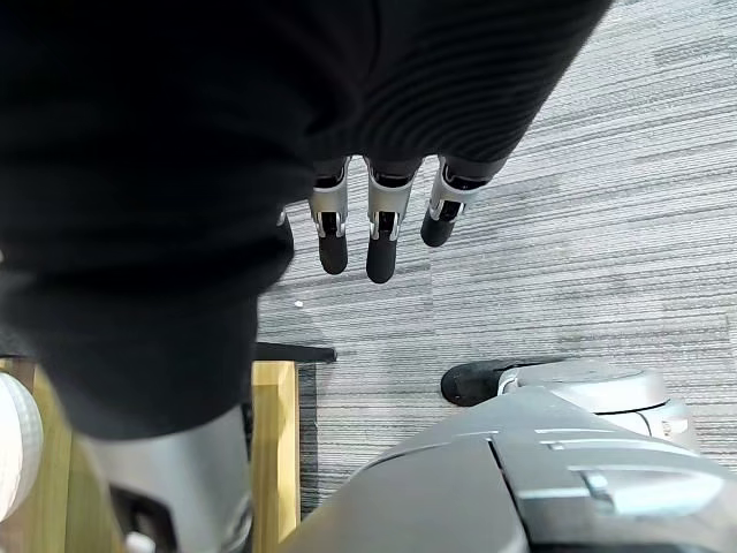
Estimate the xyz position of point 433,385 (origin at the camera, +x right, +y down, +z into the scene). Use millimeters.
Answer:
(117, 147, 540)

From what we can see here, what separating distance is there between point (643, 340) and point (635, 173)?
9.30 inches

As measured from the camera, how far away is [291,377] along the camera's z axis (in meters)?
0.532

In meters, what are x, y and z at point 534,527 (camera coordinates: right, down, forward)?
(0.031, 0.042, 0.062)

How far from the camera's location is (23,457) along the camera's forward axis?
0.185 metres

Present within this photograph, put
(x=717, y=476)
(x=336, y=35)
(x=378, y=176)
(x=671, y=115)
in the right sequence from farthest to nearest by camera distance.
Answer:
(x=671, y=115), (x=378, y=176), (x=717, y=476), (x=336, y=35)

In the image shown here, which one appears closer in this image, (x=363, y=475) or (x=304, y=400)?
(x=363, y=475)

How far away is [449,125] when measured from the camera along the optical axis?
2.89 inches

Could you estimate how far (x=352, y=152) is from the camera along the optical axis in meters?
0.076

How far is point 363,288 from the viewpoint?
607 mm

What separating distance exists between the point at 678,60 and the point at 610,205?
0.790 ft

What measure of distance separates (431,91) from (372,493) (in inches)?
3.18

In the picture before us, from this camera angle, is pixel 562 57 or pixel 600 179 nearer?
pixel 562 57

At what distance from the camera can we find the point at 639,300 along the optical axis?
466 mm

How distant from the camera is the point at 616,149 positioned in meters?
0.504

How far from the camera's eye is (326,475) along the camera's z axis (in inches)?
22.73

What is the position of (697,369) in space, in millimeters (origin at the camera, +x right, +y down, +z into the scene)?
(428, 98, 432)

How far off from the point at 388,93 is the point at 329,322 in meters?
0.568

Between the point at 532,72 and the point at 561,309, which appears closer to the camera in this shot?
the point at 532,72

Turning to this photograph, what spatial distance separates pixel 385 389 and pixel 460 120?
1.741 feet

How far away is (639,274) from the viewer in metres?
0.470

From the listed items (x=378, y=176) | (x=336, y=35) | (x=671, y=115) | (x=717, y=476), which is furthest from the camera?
(x=671, y=115)
